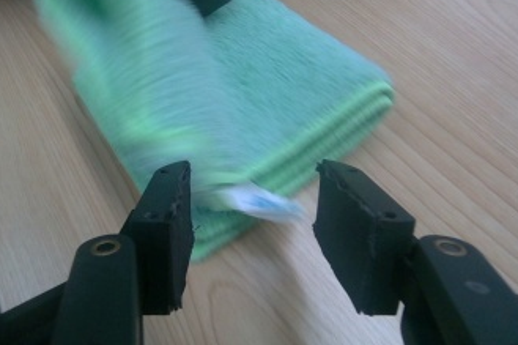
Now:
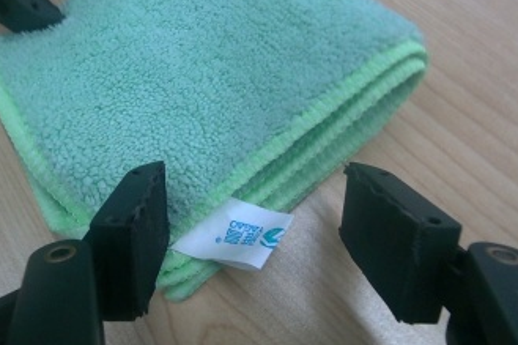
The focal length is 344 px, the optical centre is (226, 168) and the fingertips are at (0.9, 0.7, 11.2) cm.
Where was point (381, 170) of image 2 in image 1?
[351, 167]
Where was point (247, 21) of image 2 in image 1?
[267, 58]
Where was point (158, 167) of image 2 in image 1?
[184, 167]
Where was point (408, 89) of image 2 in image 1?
[378, 118]
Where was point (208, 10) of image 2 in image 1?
[236, 49]
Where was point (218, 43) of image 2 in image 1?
[243, 73]
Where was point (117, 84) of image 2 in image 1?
[167, 96]
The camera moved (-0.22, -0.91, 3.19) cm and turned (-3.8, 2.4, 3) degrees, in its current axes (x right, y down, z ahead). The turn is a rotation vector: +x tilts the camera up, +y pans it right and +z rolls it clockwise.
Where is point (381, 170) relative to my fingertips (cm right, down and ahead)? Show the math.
Match in image 1: (351, 167)
Lens distortion: small
Corrected for the turn = (351, 167) rotated by (3.8, -2.4, -3) degrees = (334, 138)
Parallax in x = 334 - 381 = -47 px
Pixels from centre = 334 - 226 = 108 px
Depth = (focal length * move right - pixels from centre * move ahead) / parallax = (344 * (-0.22) - 108 * 3.19) / (-47) = (-75.68 - 344.52) / (-47) = -420.2 / (-47) = 8.9 cm
Right of the camera = (x - centre x) * depth / focal length = (381 - 226) * 8.9 / 344 = 4.0 cm
Down from the camera = (y - centre y) * depth / focal length = (170 - 168) * 8.9 / 344 = 0.1 cm
From the fingertips = (right, down, depth) - fingertips = (4.0, 0.1, 8.9) - (0.9, 0.7, 11.2) = (3.1, -0.6, -2.3) cm
Between the fingers? maybe
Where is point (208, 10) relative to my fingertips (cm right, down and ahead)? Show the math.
Match in image 1: (236, 49)
Lens distortion: small
Corrected for the turn = (236, 49) rotated by (3.8, -2.4, -3) degrees = (215, 23)
Parallax in y = 23 - 10 = 13 px
Pixels from centre = 23 - 168 = -145 px
Depth = (focal length * move down - pixels from centre * move ahead) / parallax = (344 * (-0.91) - (-145) * 3.19) / 13 = (-313.04 - (-462.55)) / 13 = 149.51 / 13 = 11.5 cm
Right of the camera = (x - centre x) * depth / focal length = (208 - 226) * 11.5 / 344 = -0.6 cm
Down from the camera = (y - centre y) * depth / focal length = (10 - 168) * 11.5 / 344 = -5.3 cm
From the fingertips = (right, down, depth) - fingertips = (-0.6, -5.3, 11.5) - (0.9, 0.7, 11.2) = (-1.5, -6.0, 0.3) cm
Between the fingers? no
